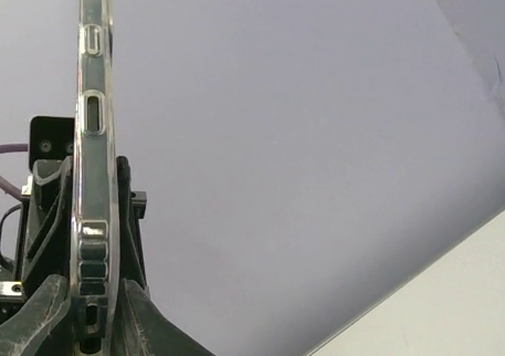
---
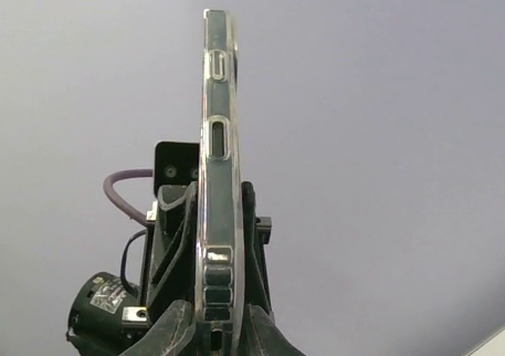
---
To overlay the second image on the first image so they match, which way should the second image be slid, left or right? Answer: left
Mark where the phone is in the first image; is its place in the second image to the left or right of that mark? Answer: right
